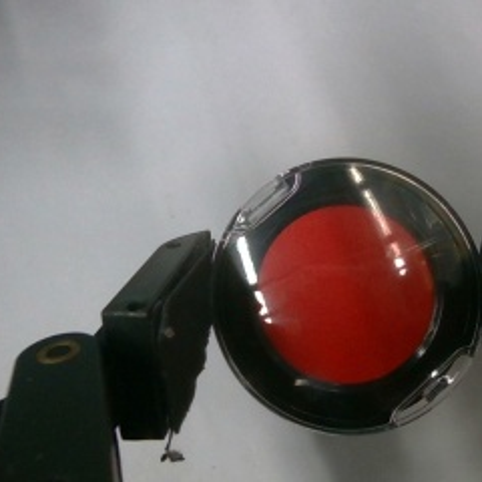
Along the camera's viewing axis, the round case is 0.084 metres out.
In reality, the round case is 0.051 metres wide.
